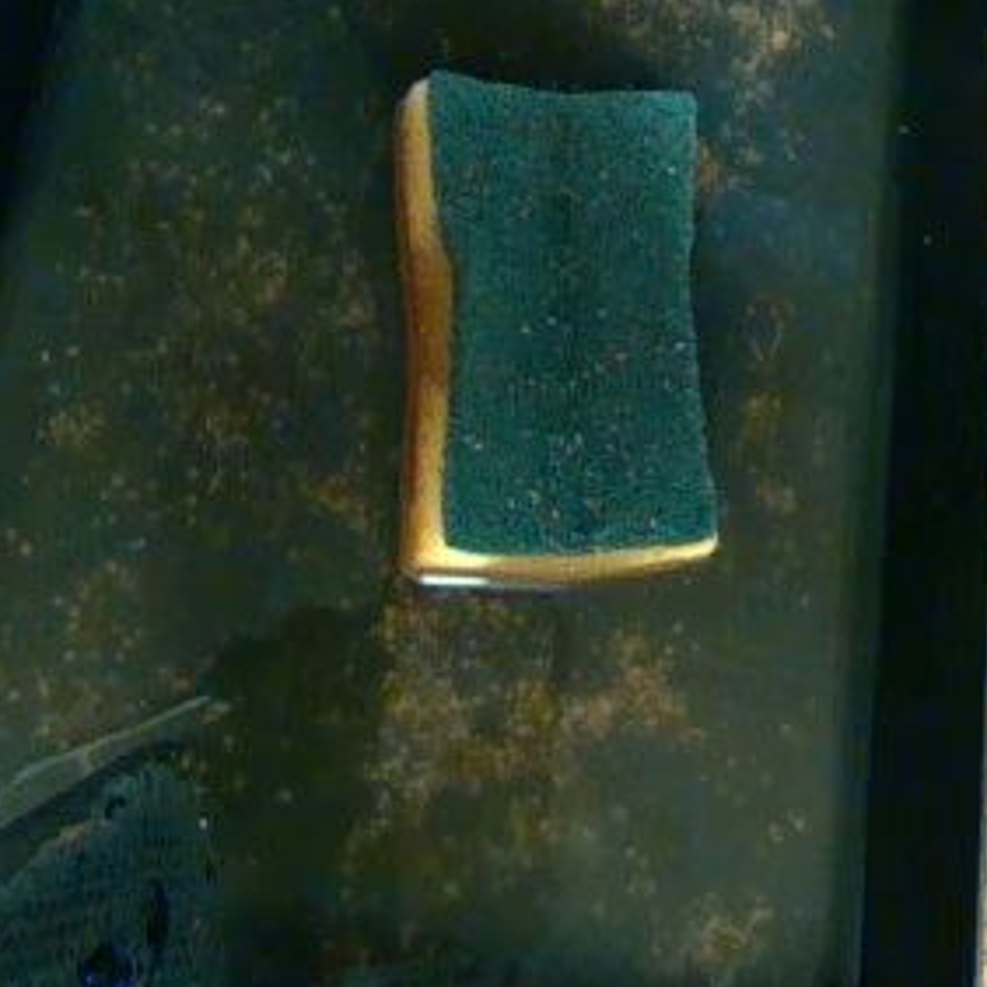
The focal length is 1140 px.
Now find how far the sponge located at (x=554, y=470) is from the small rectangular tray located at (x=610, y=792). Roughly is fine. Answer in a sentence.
Taking depth into account, the small rectangular tray located at (x=610, y=792) and the sponge located at (x=554, y=470) are 6 centimetres apart.
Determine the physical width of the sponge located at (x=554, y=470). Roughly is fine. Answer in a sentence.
The estimated width of the sponge located at (x=554, y=470) is 5 centimetres.
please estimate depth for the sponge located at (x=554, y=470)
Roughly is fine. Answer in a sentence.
The sponge located at (x=554, y=470) has a depth from the camera of 20 centimetres.
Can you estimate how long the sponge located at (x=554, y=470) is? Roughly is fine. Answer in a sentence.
At full length, the sponge located at (x=554, y=470) measures close to 9 centimetres.
